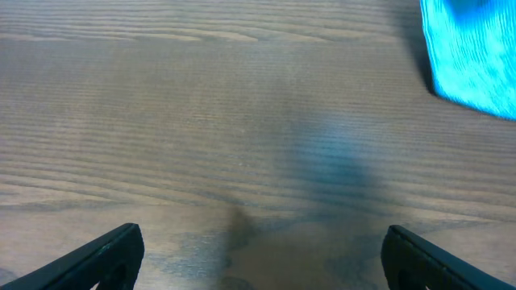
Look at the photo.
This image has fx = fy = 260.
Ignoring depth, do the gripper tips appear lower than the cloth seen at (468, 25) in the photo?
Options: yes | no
yes
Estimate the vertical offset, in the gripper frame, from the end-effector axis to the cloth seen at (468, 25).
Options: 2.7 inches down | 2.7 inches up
2.7 inches up
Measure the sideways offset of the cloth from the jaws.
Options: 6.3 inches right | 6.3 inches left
6.3 inches right
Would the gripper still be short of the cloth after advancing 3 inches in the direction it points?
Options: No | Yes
Yes
